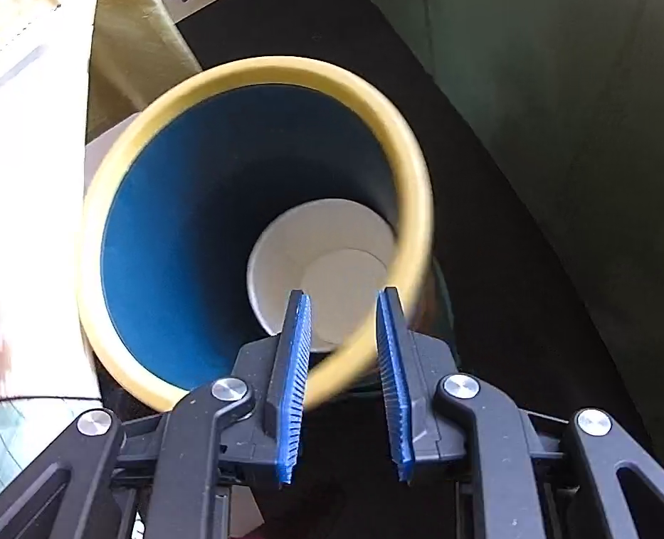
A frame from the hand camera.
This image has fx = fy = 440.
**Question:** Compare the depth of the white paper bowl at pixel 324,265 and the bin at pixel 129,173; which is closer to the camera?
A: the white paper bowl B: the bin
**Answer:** B

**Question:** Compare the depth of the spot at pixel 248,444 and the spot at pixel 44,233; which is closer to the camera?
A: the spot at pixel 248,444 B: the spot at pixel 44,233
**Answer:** A

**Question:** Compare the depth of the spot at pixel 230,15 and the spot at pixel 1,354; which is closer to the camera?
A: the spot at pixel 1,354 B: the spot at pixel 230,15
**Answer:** A

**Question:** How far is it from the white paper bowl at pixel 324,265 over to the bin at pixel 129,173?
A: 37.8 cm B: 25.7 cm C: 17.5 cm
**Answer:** C

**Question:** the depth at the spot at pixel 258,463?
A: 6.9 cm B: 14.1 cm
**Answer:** A

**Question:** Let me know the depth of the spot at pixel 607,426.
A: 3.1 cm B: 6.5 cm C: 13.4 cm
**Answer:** B

